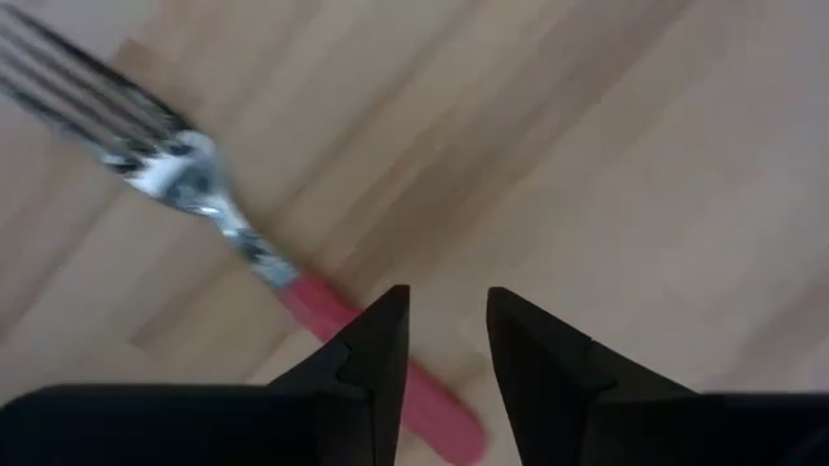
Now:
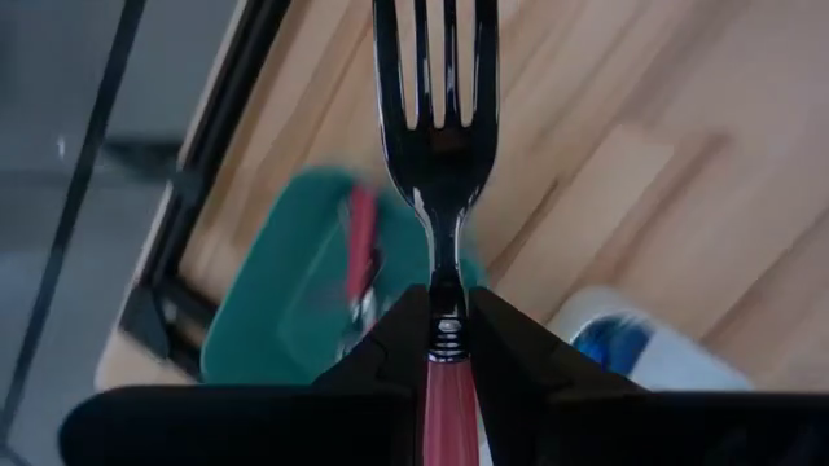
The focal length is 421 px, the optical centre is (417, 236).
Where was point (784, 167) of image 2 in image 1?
hidden
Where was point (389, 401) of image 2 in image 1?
on the gripper
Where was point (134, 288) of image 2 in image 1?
out of view
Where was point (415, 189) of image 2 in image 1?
moved
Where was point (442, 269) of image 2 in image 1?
moved
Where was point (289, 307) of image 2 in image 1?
out of view
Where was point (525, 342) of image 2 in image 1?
on the gripper
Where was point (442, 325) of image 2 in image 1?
moved
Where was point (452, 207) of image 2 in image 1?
moved
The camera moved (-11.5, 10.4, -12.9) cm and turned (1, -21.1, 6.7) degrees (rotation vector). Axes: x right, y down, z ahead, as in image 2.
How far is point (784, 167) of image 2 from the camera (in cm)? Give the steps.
Match in image 1: hidden, so can't triangulate
Depth by eye ≈ 25.8 cm
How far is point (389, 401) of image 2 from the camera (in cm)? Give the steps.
Match in image 1: it moves with the camera, so can't triangulate
Depth by eye ≈ 3.6 cm
